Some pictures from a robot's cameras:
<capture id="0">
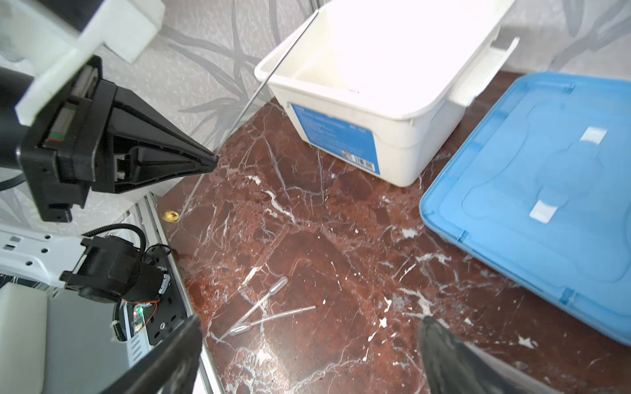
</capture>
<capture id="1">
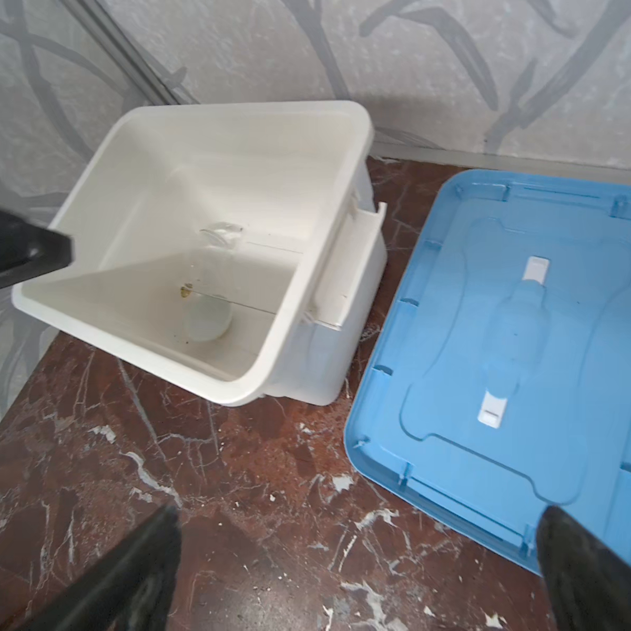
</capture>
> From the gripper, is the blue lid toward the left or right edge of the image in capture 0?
Right
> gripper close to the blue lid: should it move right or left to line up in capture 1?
Right
